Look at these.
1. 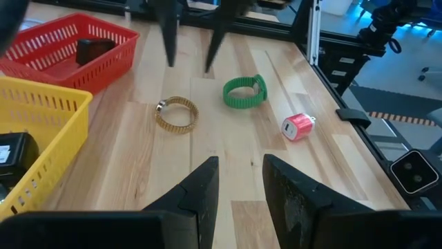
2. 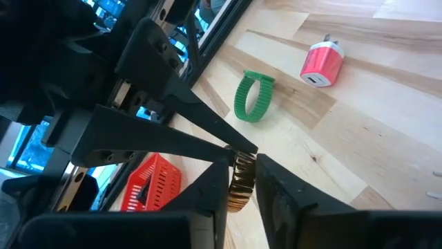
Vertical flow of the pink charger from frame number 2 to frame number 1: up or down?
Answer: down
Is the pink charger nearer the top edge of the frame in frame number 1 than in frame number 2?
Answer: no
